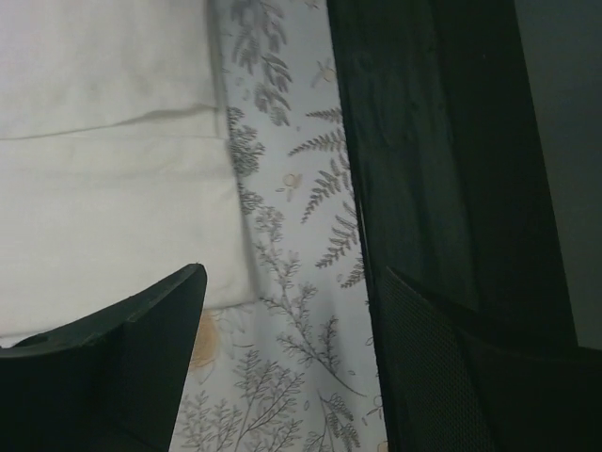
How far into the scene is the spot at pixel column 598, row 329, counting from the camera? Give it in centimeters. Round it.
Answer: The distance between the lens and the spot at pixel column 598, row 329 is 23 centimeters.
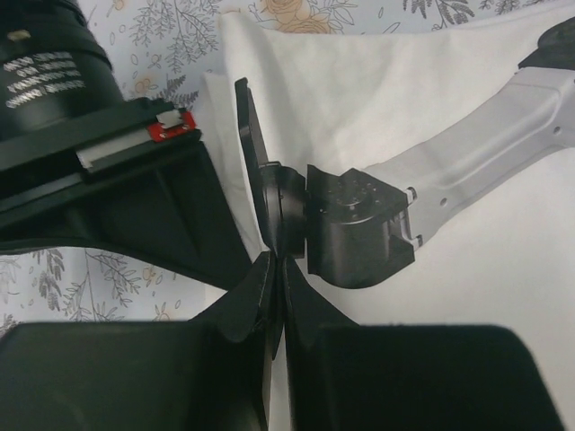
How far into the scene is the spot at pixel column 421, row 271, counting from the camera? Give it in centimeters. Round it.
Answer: The distance between the lens and the spot at pixel column 421, row 271 is 17 centimeters.
